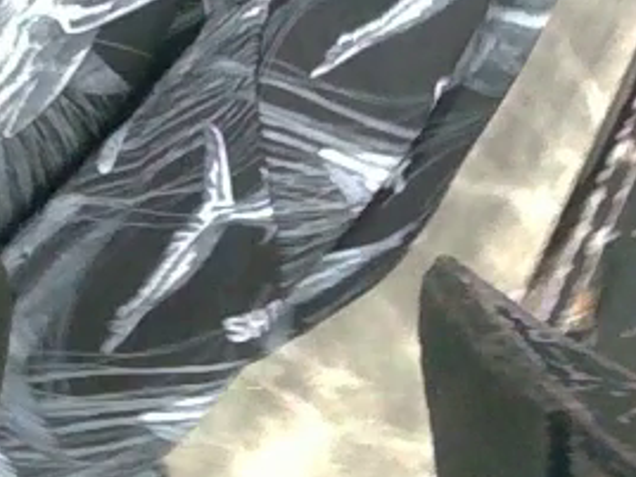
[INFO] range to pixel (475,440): 11.6 cm.
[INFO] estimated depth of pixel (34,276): 23.1 cm.
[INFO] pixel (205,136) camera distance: 23.7 cm.
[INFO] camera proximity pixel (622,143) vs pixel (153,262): Pixel (153,262).
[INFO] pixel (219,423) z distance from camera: 32.8 cm.
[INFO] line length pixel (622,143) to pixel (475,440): 27.1 cm.
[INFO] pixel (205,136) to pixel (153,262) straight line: 3.1 cm.
